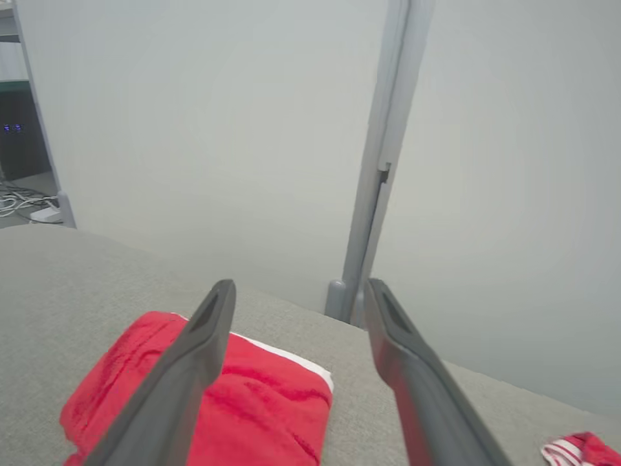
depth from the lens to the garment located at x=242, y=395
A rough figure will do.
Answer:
20cm
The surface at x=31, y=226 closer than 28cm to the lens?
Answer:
no
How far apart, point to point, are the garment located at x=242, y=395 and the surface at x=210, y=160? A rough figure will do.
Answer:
62cm
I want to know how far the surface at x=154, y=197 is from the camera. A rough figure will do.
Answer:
84cm
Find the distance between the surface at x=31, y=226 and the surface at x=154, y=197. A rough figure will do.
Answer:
32cm
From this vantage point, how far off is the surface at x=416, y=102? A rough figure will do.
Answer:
51cm
